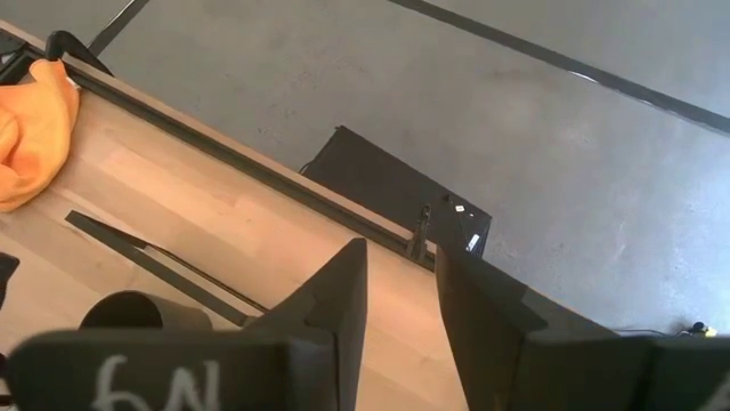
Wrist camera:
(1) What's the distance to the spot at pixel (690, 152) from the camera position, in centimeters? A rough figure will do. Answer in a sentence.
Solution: The spot at pixel (690, 152) sits 152cm from the camera.
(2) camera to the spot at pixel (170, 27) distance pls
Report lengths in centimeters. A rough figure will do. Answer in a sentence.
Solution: The depth of the spot at pixel (170, 27) is 180cm.
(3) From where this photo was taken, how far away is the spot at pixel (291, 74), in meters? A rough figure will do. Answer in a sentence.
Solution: From where the picture was taken, the spot at pixel (291, 74) is about 1.69m away.
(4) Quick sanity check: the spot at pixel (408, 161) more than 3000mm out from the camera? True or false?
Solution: false
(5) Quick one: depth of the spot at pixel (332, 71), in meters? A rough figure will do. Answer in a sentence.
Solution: Seen from the camera, the spot at pixel (332, 71) lies at a depth of 1.70m.
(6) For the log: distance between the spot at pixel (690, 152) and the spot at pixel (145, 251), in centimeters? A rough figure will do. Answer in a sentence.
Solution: The segment joining the spot at pixel (690, 152) and the spot at pixel (145, 251) has a length of 196cm.
